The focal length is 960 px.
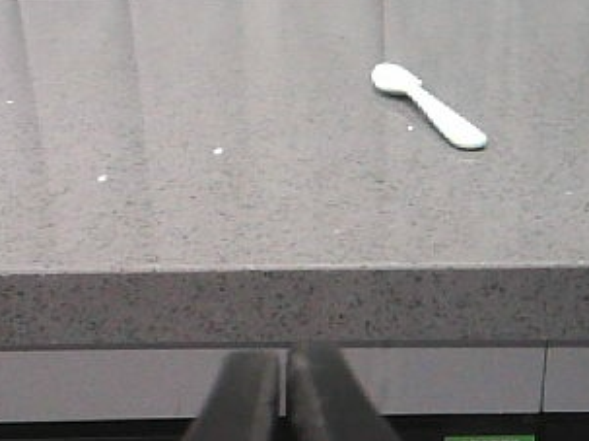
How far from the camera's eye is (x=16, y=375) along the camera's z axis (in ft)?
1.524

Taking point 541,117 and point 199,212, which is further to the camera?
point 541,117

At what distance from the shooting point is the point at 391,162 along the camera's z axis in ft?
1.826

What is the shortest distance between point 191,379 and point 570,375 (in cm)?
18.0

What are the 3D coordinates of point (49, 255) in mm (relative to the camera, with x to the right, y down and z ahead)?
(-114, 16, 451)

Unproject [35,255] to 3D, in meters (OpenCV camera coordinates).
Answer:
(-0.121, 0.016, 0.452)

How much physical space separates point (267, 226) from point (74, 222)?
97mm

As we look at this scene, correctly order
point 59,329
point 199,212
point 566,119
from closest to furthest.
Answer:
point 59,329 → point 199,212 → point 566,119

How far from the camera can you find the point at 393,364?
0.467 metres

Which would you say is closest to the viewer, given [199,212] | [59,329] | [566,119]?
[59,329]

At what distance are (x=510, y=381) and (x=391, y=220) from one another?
0.095 m

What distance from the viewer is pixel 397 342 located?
18.14 inches

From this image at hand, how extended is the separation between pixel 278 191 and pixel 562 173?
0.514ft

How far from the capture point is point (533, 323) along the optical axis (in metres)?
0.449

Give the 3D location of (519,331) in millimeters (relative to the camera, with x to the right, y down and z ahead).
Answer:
(103, 51, 450)

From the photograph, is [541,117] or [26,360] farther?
[541,117]

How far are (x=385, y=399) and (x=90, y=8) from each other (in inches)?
24.79

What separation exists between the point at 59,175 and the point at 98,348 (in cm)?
12.6

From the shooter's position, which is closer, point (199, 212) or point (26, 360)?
point (26, 360)

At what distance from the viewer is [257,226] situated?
47.7cm

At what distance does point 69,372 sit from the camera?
0.465m

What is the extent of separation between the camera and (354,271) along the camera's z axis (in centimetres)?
43.7

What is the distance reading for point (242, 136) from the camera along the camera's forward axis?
60.1cm
